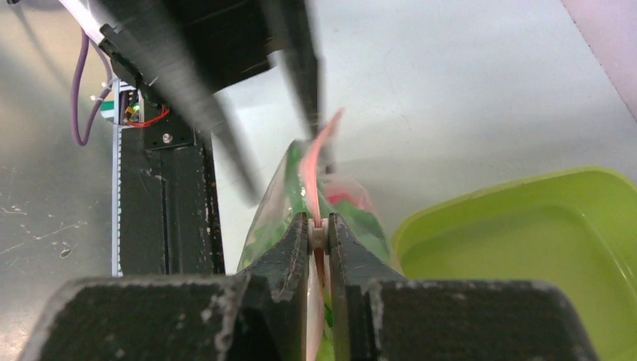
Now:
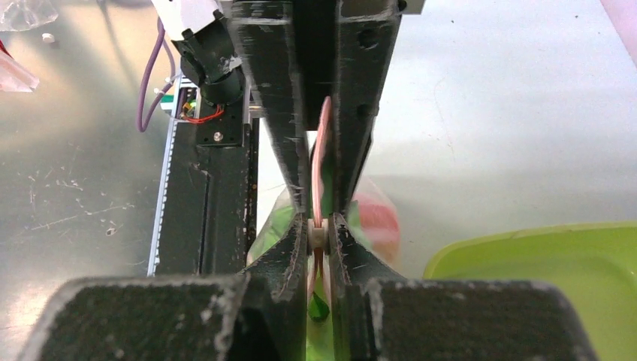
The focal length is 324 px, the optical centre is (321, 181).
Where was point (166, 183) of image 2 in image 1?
[119, 194]
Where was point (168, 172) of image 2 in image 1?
[119, 182]
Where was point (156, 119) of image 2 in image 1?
[98, 128]
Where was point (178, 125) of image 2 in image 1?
[123, 131]
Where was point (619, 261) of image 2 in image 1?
[570, 206]
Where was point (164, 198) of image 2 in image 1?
[119, 210]
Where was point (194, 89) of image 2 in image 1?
[135, 91]
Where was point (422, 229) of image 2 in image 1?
[386, 203]
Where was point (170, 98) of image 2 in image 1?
[111, 104]
